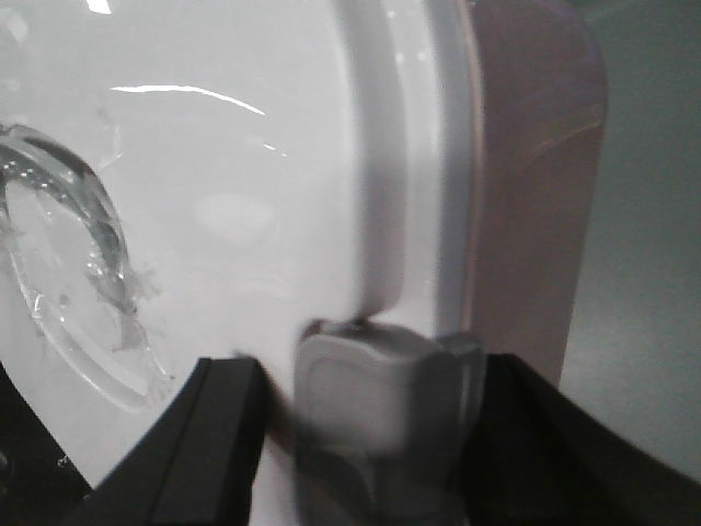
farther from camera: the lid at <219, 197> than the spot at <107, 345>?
Nope.
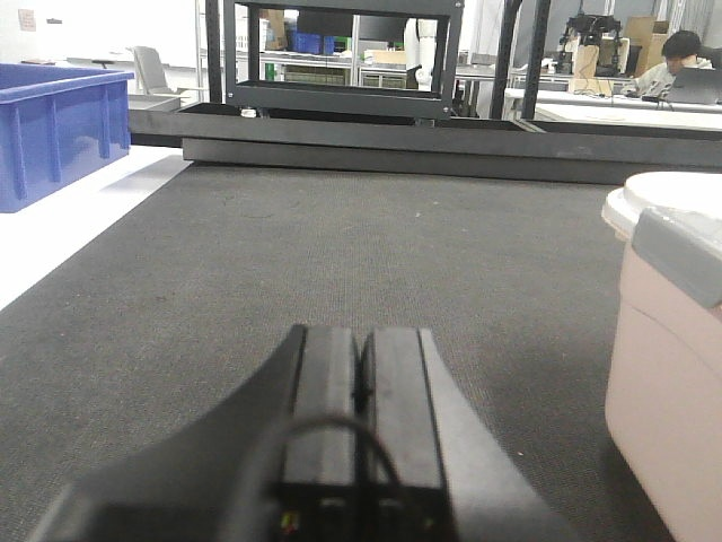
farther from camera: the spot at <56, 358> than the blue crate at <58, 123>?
Nope.
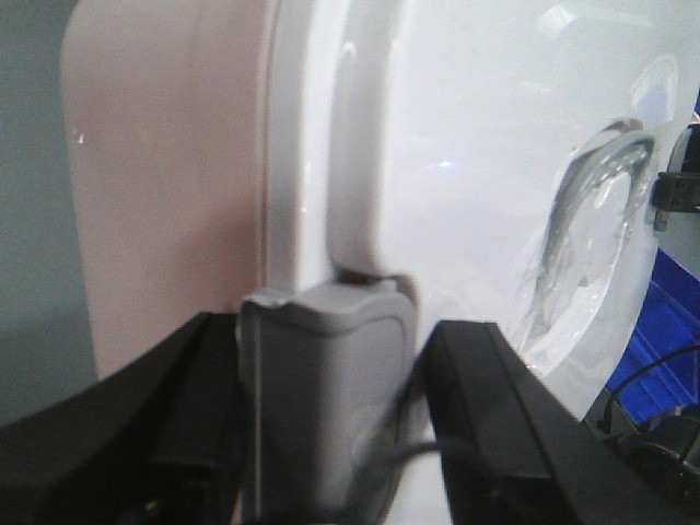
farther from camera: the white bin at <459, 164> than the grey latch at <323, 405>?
Yep.
